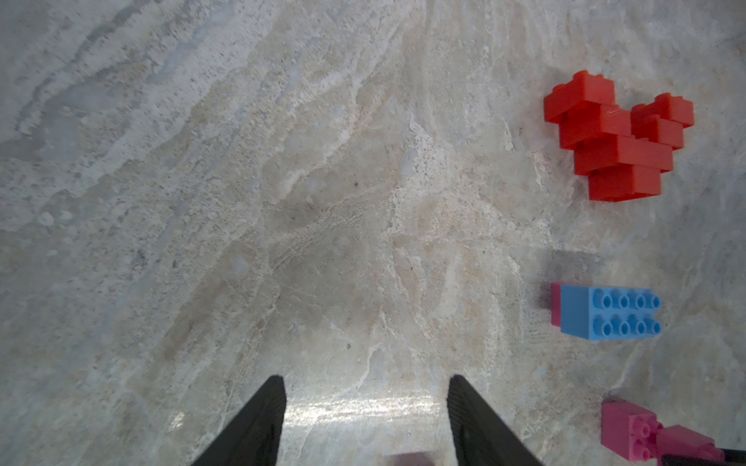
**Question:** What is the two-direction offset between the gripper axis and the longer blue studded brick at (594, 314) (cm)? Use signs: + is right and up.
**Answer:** [14.6, -2.9]

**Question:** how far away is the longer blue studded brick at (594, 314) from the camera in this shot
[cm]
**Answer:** 16.8

